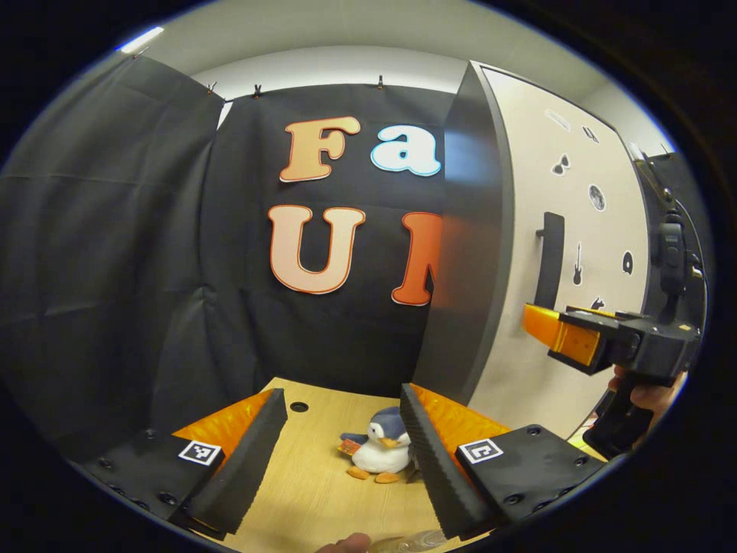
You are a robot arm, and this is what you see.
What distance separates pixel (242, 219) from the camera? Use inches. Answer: 32.6 inches
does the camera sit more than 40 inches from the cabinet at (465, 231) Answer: no
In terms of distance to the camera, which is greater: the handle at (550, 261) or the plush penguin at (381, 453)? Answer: the plush penguin
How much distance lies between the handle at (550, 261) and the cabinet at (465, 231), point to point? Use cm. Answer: 21.5 centimeters
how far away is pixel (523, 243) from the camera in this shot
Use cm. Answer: 26.4 centimeters
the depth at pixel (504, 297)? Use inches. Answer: 11.0 inches
